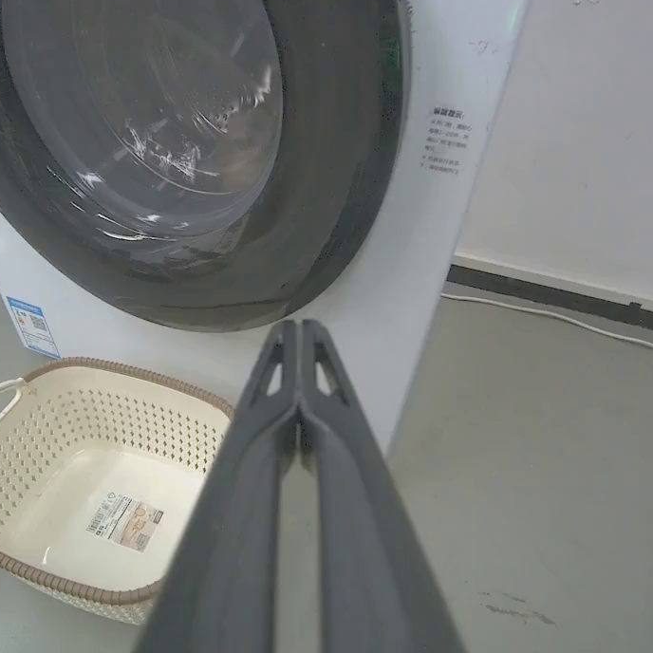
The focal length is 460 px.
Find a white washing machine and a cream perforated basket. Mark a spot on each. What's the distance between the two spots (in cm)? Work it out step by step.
White washing machine: at (215, 124), depth: about 45.4 cm
Cream perforated basket: at (64, 494), depth: about 61.0 cm
Difference in the image plane: about 48.6 cm
Depth difference = 61.0 - 45.4 = 15.6 cm
Total distance = sqrt(difference in the image plane^2 + depth difference^2) = sqrt(48.6^2 + 15.6^2) = 51.0 cm
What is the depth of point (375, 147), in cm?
31.5
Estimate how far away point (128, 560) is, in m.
0.550
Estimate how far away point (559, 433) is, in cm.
72.5
